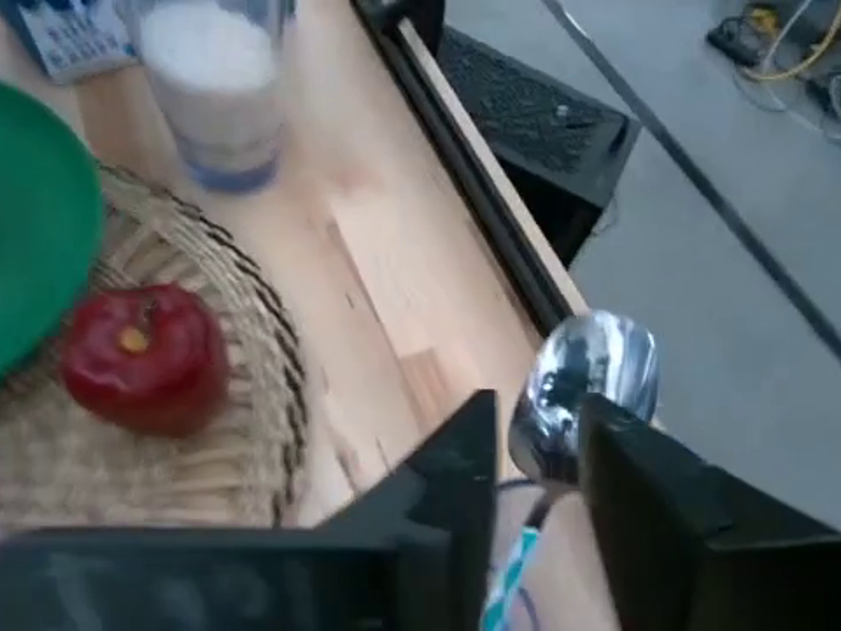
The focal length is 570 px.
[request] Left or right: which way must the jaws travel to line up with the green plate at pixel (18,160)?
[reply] left
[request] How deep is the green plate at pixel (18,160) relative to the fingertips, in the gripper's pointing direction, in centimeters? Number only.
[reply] 24.3
